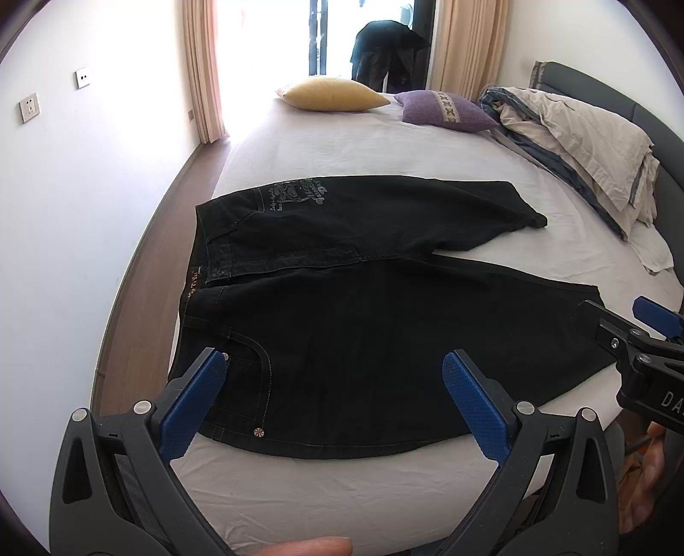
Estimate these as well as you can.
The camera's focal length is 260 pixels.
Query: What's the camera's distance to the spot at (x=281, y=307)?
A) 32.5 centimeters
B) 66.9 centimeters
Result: A
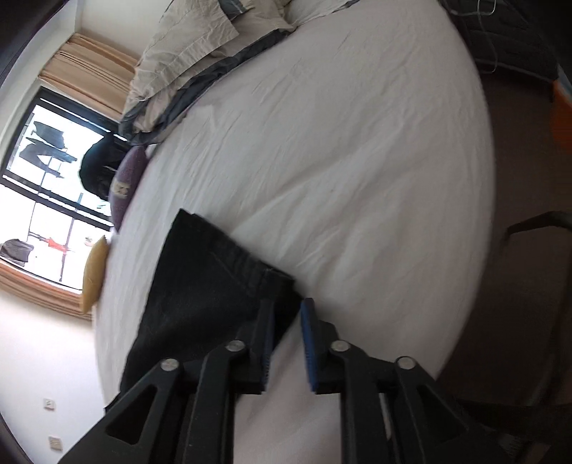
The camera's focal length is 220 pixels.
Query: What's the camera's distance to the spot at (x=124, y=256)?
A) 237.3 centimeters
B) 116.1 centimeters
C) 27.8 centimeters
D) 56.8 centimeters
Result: D
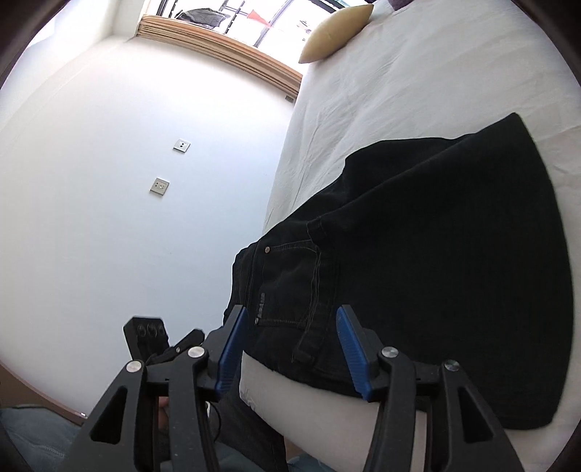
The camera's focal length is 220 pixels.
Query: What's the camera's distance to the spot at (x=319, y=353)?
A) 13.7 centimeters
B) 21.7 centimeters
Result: B
